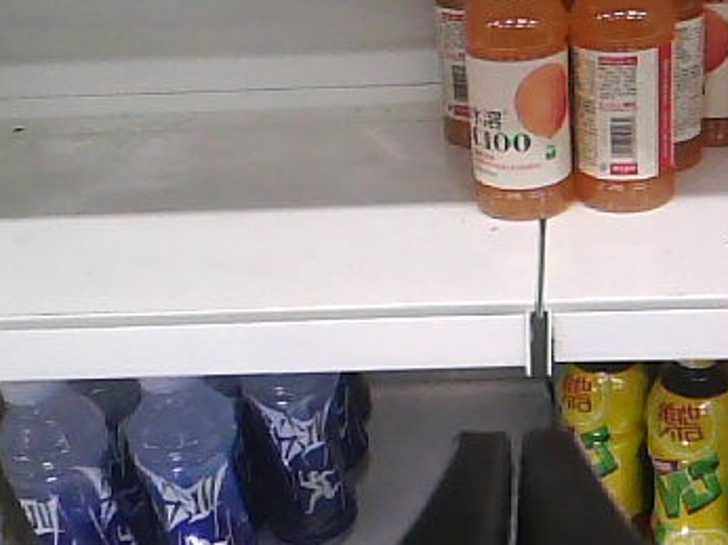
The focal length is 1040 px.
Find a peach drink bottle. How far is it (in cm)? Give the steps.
Location: (623, 22)
Edges: (571, 43), (672, 43)
Size in pixels = 672 - 571 = 101 px
True size ≈ 5.9 cm
Distance = focal length · true size / size in pixels = 1040 · 5.9 / 101 = 60.8 cm
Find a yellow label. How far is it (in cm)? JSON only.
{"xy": [693, 432], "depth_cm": 69.2}
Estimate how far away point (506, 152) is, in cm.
63.3
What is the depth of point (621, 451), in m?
0.743
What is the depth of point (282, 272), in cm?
60.7
